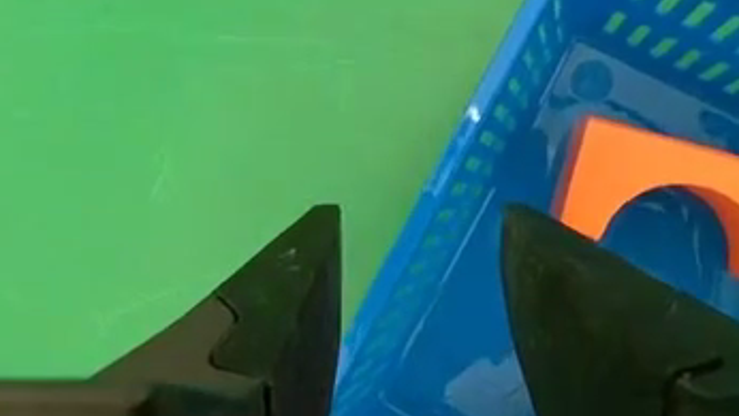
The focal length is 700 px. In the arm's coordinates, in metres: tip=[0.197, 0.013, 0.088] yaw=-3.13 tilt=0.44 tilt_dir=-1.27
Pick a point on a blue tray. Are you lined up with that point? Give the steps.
Blue tray: at (661, 41)
Spot straight below the gripper: (433, 228)
Gap right in the picture ≈ 0.058 m
Gap up in the picture ≈ 0.045 m
Picture right, in the arm's axes = (cos(yaw), sin(yaw)) = (cos(-3.13), sin(-3.13)) = (-1.000, -0.012)
Picture up, in the arm's axes = (-sin(yaw), cos(yaw)) = (0.012, -1.000)
Move = gap right × picture right + gap up × picture up = 0.058 × (-1.000, -0.012) + 0.045 × (0.012, -1.000) = (-0.057, -0.046) m
New position = tip + move = (0.197, 0.013) + (-0.057, -0.046) = (0.140, -0.033) m
Distance to move = √((-0.057)² + (-0.046)²) = 0.073 m
Lined up (within 0.02 m)? 0.073 ≥ 0.02, so no
